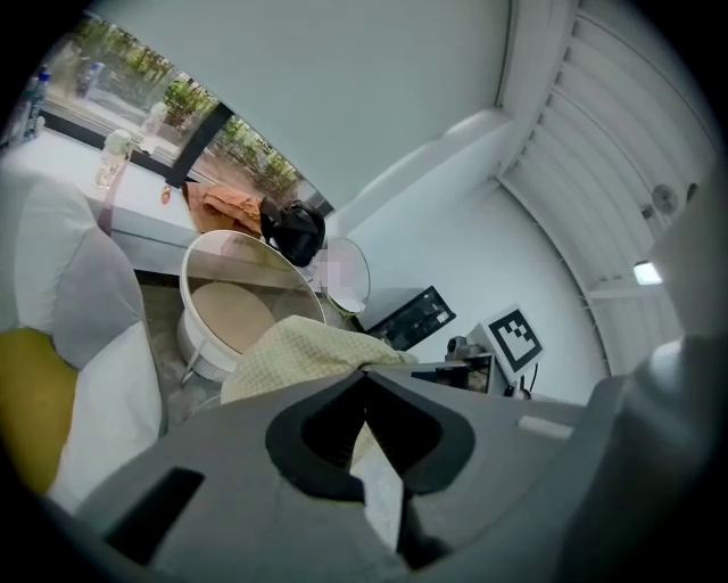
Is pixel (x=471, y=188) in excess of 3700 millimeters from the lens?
no
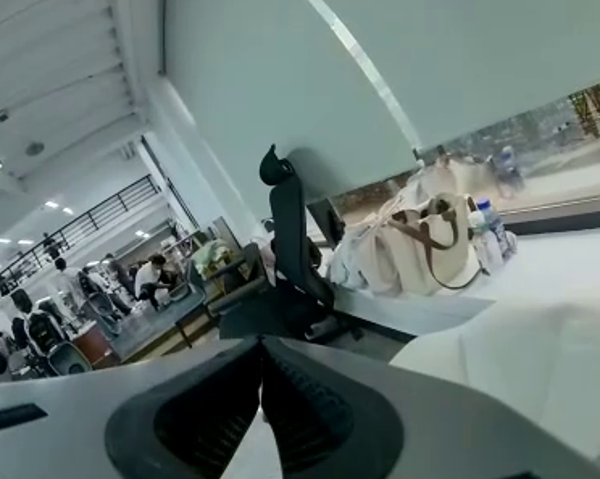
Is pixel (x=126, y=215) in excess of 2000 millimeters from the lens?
yes
